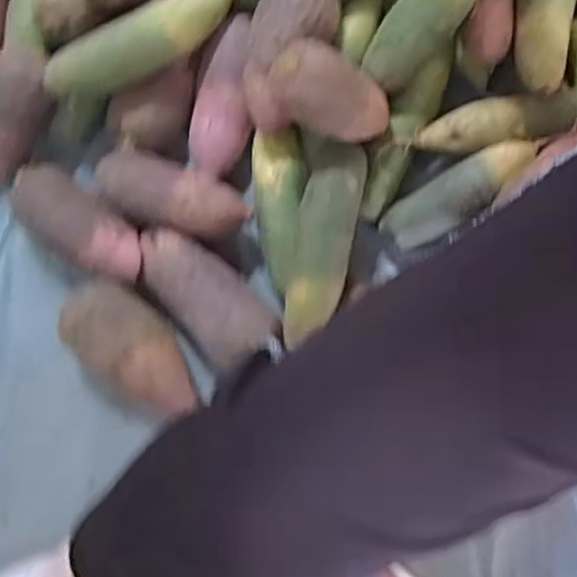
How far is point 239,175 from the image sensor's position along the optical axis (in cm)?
79.5

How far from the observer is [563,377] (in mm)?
358

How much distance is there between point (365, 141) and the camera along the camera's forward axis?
2.223 ft

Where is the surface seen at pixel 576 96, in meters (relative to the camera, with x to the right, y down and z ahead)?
(0.283, -0.189, 0.643)

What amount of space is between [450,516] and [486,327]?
0.305ft

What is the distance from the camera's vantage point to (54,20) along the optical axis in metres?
0.712

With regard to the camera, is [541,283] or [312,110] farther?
[312,110]

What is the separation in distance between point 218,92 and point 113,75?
102 millimetres

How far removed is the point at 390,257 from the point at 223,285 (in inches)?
6.72

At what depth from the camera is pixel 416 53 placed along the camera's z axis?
0.653m

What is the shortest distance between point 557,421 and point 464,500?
6.1 centimetres

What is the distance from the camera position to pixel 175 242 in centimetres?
69.1

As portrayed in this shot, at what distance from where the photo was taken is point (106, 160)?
0.709 meters

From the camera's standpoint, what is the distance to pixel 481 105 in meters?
0.666

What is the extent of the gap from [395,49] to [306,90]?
0.123 metres

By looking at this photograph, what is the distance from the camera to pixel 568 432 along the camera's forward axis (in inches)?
13.93

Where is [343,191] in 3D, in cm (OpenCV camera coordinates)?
(5.2, -9.3, 65.4)

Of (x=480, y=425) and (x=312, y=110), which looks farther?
(x=312, y=110)

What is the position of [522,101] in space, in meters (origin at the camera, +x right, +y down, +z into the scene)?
(0.232, -0.185, 0.653)

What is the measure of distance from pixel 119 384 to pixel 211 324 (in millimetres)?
110
